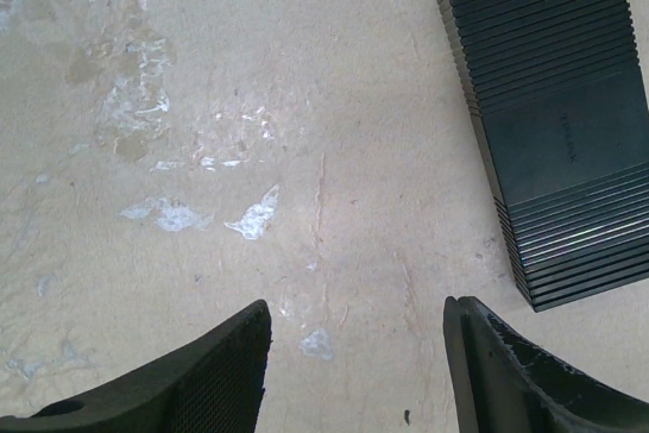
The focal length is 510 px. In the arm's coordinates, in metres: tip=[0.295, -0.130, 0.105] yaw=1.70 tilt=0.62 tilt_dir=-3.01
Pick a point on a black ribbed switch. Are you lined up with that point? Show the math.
Black ribbed switch: pixel (535, 14)
Going straight down, the gripper lands at: (374, 228)
Offset right in the image ≈ 0.061 m
Offset up in the image ≈ 0.090 m
Image right, in the arm's axes = (cos(yaw), sin(yaw)) = (cos(1.70), sin(1.70)) = (-0.129, 0.992)
Image up, in the arm's axes = (-sin(yaw), cos(yaw)) = (-0.992, -0.129)
Move = offset right × image right + offset up × image up = 0.061 × (-0.129, 0.992) + 0.090 × (-0.992, -0.129) = (-0.097, 0.049) m
Goal = tip + move = (0.295, -0.130) + (-0.097, 0.049) = (0.198, -0.081) m
Distance to move = √((-0.097)² + 0.049²) = 0.109 m
Lined up (within 0.02 m)? 0.109 ≥ 0.02, so no
